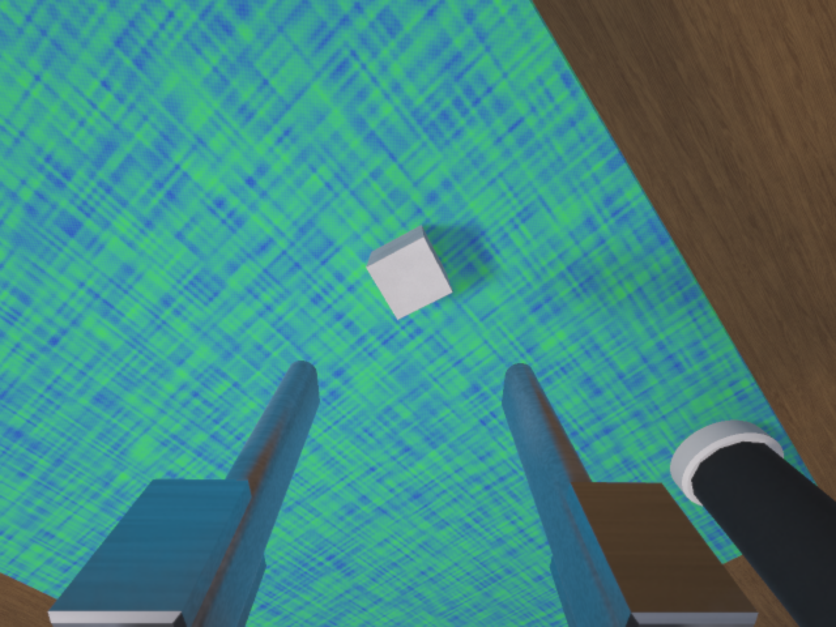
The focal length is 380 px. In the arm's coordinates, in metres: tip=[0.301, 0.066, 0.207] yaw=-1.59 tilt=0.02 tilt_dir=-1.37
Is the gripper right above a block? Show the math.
Block: pixel (409, 272)
Where the gripper would land: (409, 286)
Gap right in the image ≈ 0.000 m
Gap up in the image ≈ 0.010 m
Image right, in the arm's axes = (cos(yaw), sin(yaw)) = (cos(-1.59), sin(-1.59)) = (-0.019, -1.000)
Image up, in the arm's axes = (-sin(yaw), cos(yaw)) = (1.000, -0.019)
Move = gap right × image right + gap up × image up = 0.000 × (-0.019, -1.000) + 0.010 × (1.000, -0.019) = (0.010, 0.000) m
New position = tip + move = (0.301, 0.066) + (0.010, 0.000) = (0.311, 0.066) m
Distance to move = √(0.010² + 0.000²) = 0.010 m
Lined up (within 0.02 m)? 0.010 < 0.02, so yes
